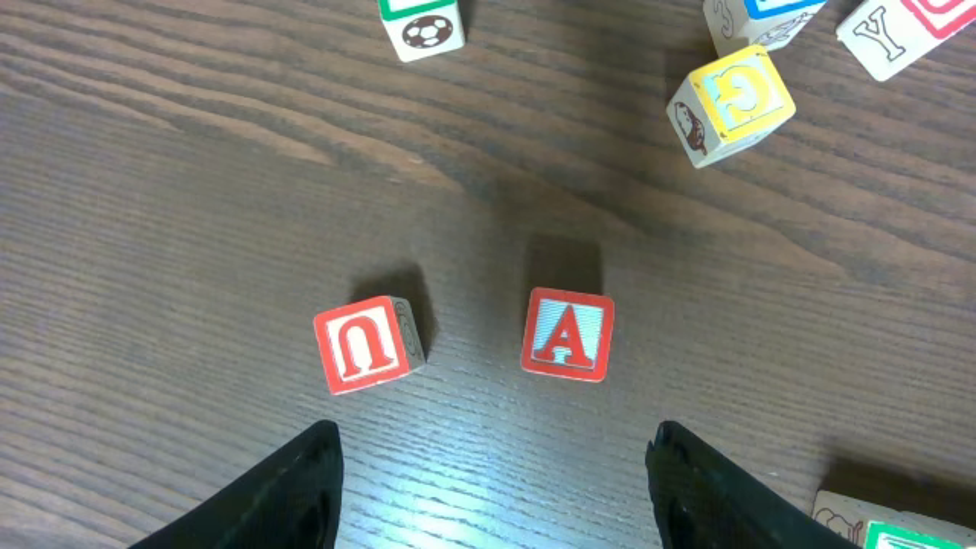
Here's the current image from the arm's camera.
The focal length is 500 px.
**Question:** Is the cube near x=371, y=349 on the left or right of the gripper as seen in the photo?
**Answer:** left

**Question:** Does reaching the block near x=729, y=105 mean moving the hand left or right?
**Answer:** right

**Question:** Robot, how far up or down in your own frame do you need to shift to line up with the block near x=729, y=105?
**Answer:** 49mm up

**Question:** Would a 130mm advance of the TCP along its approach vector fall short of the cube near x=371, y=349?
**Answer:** no

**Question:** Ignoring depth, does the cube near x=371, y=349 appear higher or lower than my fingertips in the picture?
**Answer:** higher

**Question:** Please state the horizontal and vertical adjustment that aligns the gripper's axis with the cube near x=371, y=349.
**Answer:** 43mm left, then 31mm down

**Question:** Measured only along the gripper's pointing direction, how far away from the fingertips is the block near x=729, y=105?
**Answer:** 117mm

